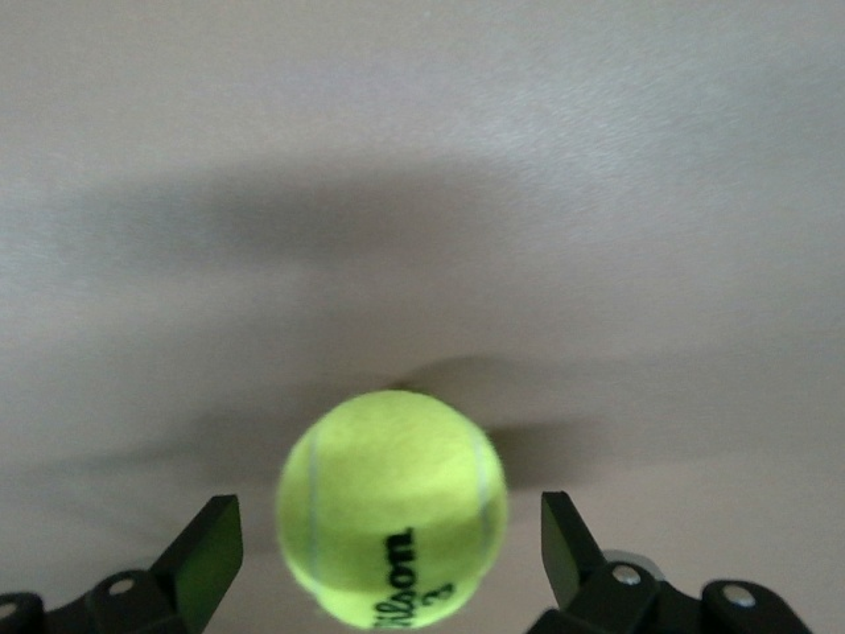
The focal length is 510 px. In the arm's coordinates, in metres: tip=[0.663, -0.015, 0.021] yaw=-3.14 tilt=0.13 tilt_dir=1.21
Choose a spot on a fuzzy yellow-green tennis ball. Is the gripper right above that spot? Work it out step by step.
Fuzzy yellow-green tennis ball: at (394, 503)
Where the gripper would land: (391, 505)
Error right in the image: about 0.004 m
Error up in the image: about 0.021 m
Image right, in the arm's axes = (cos(yaw), sin(yaw)) = (cos(-3.14), sin(-3.14)) = (-1.000, -0.002)
Image up, in the arm's axes = (-sin(yaw), cos(yaw)) = (0.002, -1.000)
Move = error right * image right + error up * image up = 0.004 * (-1.000, -0.002) + 0.021 * (0.002, -1.000) = (-0.004, -0.021) m
Goal = tip + move = (0.663, -0.015) + (-0.004, -0.021) = (0.659, -0.036) m
Length of the move = sqrt((-0.004)^2 + (-0.021)^2) = 0.021 m
Lined up (within 0.02 m)? 0.021 >= 0.02, so no
